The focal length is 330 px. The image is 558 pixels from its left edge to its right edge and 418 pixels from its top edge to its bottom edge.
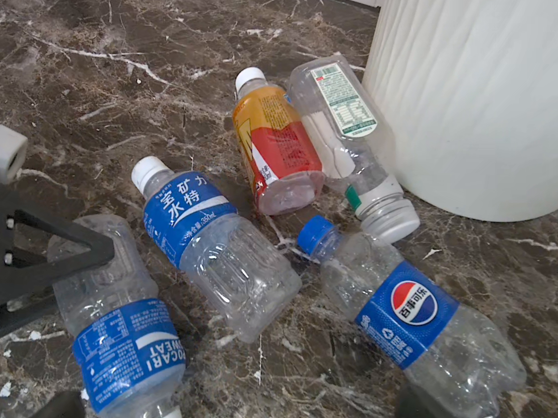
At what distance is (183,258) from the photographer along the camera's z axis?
0.772 feet

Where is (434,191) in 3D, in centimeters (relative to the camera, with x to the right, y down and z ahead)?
(12.9, -1.4, 30.3)

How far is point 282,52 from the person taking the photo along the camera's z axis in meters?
0.398

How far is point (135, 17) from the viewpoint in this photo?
41.3cm

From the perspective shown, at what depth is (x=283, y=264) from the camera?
226 millimetres

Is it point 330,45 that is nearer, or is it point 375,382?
point 375,382

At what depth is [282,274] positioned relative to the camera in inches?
8.75

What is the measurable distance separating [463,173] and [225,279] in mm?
194

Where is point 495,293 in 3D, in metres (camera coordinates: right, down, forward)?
(0.171, 0.064, 0.289)

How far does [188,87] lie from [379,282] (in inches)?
10.98

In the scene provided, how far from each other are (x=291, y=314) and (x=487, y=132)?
0.179 m

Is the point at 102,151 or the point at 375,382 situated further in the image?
the point at 102,151

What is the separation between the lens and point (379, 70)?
0.288 m

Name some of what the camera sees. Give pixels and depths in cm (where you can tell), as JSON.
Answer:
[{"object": "white-green label", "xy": [346, 127], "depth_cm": 27.8}, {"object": "white cap", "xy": [150, 172], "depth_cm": 26.3}, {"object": "clear blue-capped cola bottle", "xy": [408, 323]}]

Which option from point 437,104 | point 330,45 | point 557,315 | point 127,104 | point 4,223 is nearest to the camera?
point 4,223

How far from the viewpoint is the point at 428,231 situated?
30.9 centimetres

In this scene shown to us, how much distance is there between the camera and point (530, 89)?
199 mm

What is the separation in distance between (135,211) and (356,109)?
0.212 m
